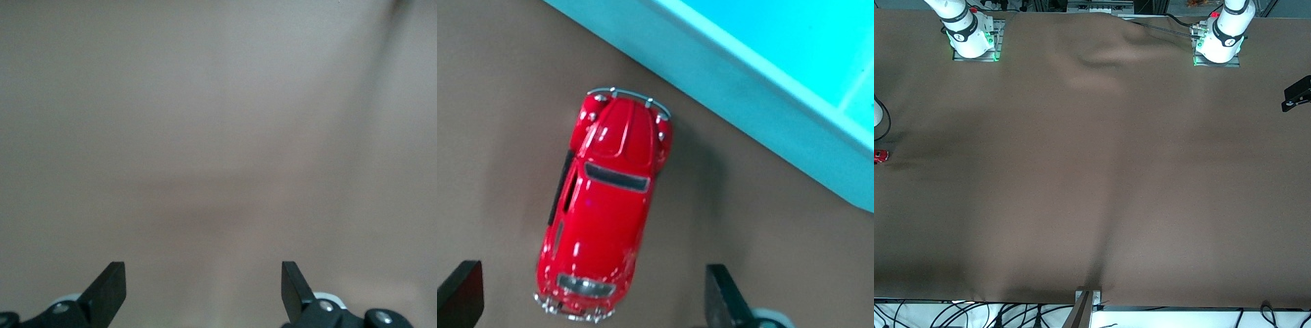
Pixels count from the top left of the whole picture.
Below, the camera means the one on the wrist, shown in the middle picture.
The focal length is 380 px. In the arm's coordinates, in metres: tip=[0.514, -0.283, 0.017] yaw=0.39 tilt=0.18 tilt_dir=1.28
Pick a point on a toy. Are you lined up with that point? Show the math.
Toy: pixel (603, 207)
Going straight down, the gripper lands at: (596, 270)
Offset right in the picture ≈ 0.002 m
Offset up in the picture ≈ 0.029 m
Picture right, in the arm's axes = (cos(yaw), sin(yaw)) = (cos(0.39), sin(0.39)) = (0.925, 0.380)
Picture up, in the arm's axes = (-sin(yaw), cos(yaw)) = (-0.380, 0.925)
Move = offset right * picture right + offset up * picture up = 0.002 * (0.925, 0.380) + 0.029 * (-0.380, 0.925) = (-0.009, 0.028) m
New position = tip + move = (0.514, -0.283) + (-0.009, 0.028) = (0.505, -0.255) m
Length of the move = sqrt((-0.009)^2 + 0.028^2) = 0.029 m
Lined up (within 0.02 m)? 0.029 >= 0.02, so no
